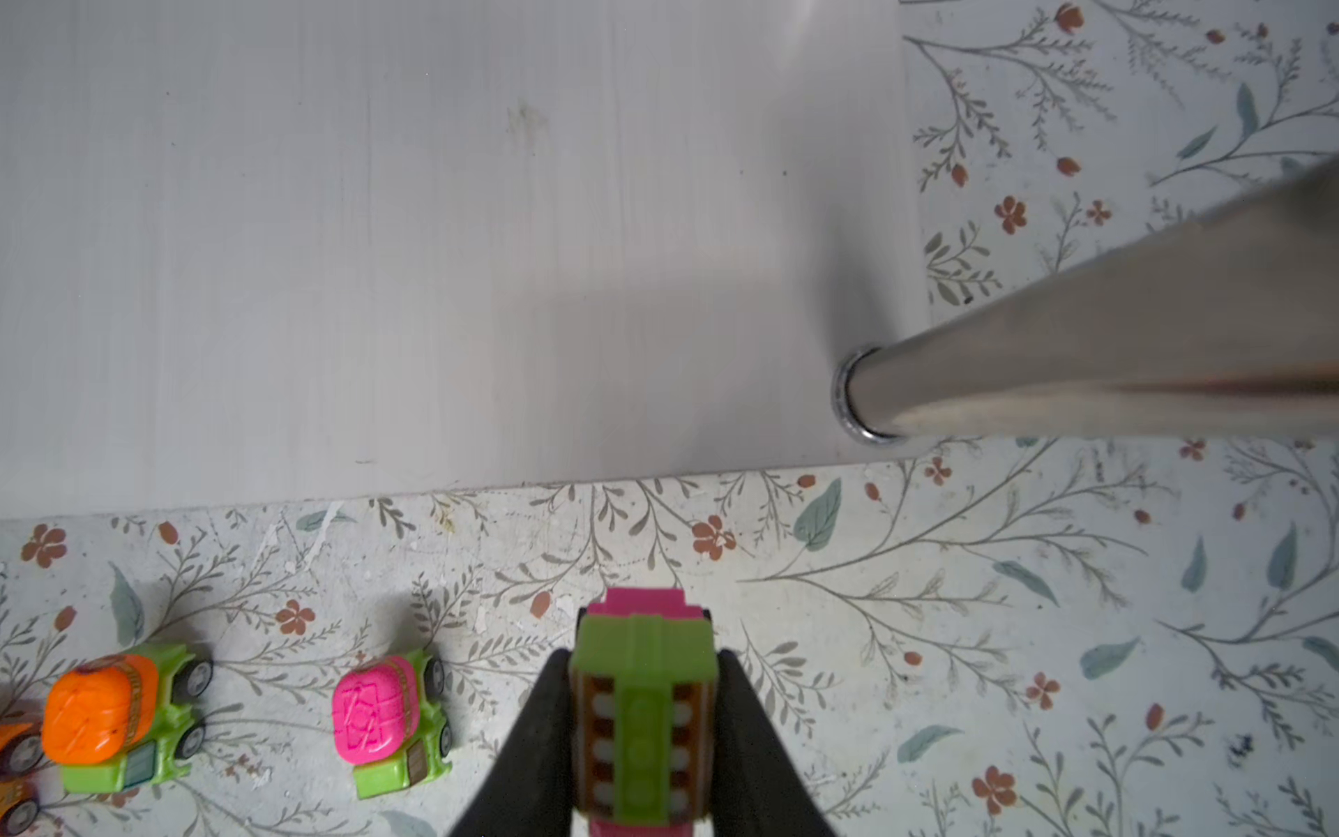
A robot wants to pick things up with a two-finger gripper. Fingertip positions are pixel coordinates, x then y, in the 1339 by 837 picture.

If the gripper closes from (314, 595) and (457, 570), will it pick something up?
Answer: No

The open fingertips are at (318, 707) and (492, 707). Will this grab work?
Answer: Yes

